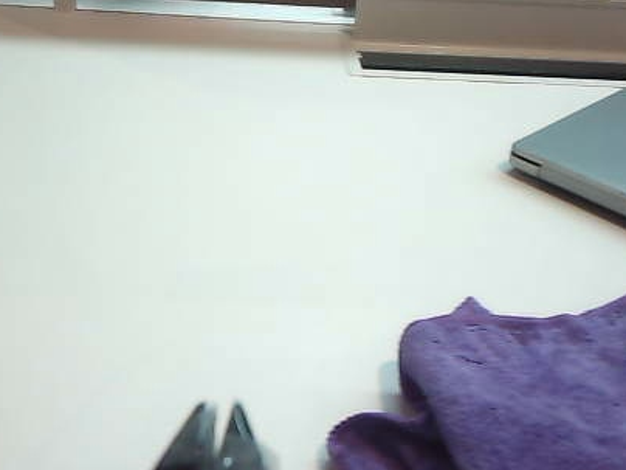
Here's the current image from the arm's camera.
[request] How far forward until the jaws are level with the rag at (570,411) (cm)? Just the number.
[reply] 12.5
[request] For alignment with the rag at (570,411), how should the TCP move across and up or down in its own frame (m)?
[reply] 0.116 right, then 0.141 down
